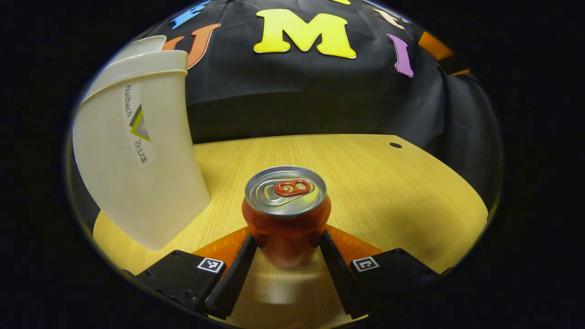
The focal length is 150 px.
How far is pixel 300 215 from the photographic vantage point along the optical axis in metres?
0.08

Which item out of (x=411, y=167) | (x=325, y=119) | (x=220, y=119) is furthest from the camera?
(x=325, y=119)

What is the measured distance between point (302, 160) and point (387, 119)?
463 mm

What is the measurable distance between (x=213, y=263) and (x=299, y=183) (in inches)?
3.24

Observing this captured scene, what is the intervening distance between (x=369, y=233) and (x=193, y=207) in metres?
0.26

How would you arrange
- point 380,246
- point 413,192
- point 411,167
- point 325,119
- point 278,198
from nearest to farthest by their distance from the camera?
point 278,198, point 380,246, point 413,192, point 411,167, point 325,119

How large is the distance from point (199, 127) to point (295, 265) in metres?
0.54

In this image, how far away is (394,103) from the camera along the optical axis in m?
0.45

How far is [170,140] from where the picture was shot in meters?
0.13

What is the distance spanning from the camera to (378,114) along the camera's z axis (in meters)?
0.48

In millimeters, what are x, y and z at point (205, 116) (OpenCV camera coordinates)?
(-294, -201, 407)

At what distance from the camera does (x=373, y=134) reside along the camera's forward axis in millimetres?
546

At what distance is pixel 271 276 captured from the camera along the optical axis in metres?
0.12

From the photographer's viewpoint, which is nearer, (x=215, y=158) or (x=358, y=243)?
(x=358, y=243)

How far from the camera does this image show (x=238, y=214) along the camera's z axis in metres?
0.20

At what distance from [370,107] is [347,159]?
11.79 inches

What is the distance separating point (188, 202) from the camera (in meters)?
0.17

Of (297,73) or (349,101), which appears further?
(349,101)

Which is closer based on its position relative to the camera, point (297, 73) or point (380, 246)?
point (380, 246)

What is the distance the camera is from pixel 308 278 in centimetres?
11.1

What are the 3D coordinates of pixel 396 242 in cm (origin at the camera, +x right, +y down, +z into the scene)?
(14.5, 11.7, 13.8)

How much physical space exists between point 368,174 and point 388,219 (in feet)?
0.47

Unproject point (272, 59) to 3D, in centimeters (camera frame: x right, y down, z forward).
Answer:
(-6.0, -38.1, 32.9)
